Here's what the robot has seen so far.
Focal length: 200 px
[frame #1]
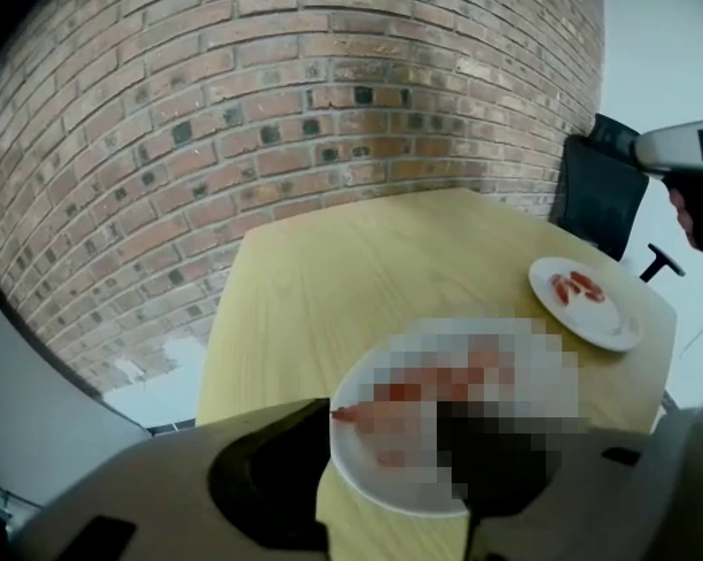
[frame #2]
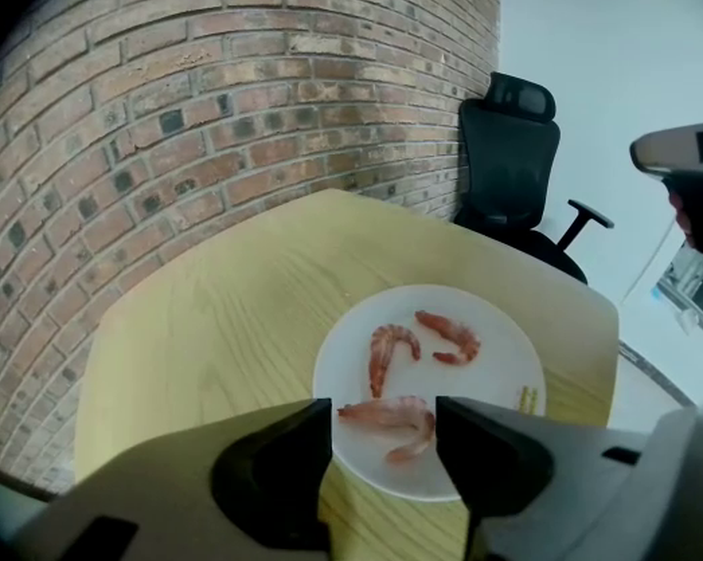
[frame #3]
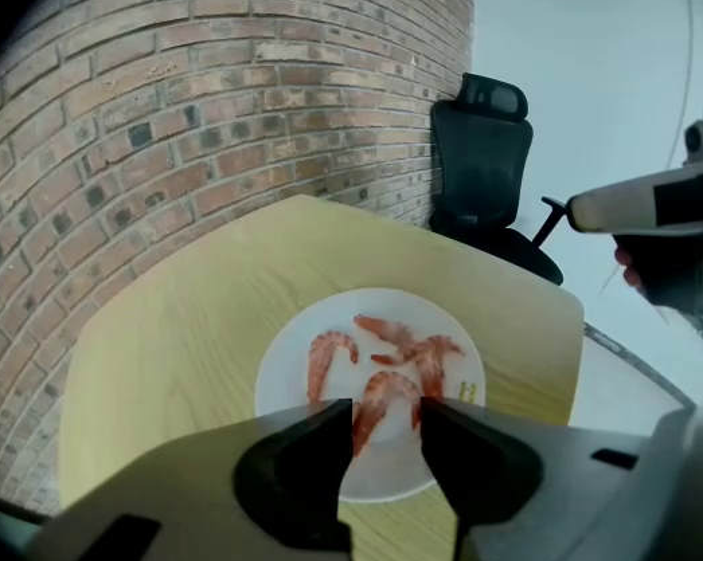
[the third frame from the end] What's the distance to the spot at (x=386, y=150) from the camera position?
45.2 centimeters
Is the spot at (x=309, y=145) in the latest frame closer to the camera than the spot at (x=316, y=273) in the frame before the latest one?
no
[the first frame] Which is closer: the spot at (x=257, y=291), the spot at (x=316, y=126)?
the spot at (x=257, y=291)
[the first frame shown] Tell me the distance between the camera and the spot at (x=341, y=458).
9.6 centimeters
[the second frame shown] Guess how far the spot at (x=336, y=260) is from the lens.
25.0 centimeters
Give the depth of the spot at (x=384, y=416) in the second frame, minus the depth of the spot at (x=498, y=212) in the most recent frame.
-71.5 centimeters
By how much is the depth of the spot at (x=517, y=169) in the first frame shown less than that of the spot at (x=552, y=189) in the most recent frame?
15.1 centimeters
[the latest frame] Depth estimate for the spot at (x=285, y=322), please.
18.4 centimeters
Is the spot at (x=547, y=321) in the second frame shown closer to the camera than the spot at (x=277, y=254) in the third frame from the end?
yes
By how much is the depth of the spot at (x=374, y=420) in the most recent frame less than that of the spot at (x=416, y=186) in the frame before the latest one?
61.7 centimeters
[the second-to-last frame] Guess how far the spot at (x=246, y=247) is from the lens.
32.5 centimeters
